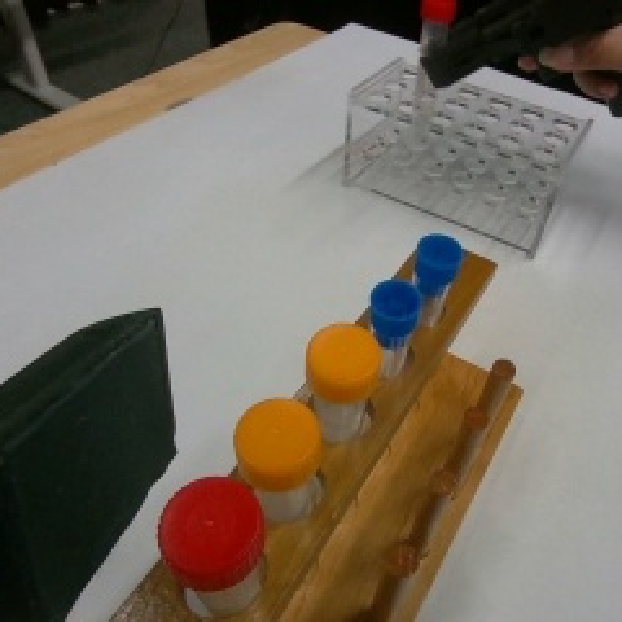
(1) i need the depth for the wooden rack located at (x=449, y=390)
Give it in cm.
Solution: 28.7
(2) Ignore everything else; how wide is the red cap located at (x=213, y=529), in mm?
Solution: 21
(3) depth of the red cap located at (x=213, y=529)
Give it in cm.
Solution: 11.4
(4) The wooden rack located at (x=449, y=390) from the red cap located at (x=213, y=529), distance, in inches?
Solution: 7.3
